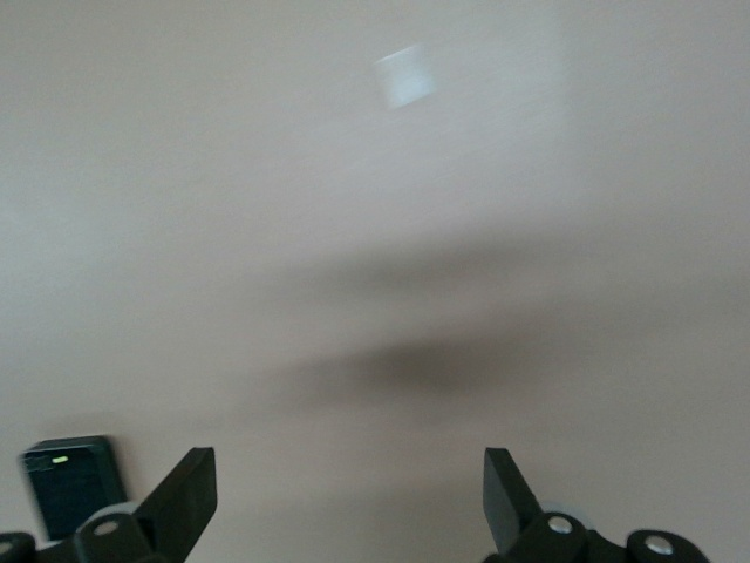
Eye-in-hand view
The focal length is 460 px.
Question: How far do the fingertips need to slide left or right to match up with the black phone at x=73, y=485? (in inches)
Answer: 9.3 in left or so.

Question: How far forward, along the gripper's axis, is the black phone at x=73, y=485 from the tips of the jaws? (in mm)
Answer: 188 mm forward.

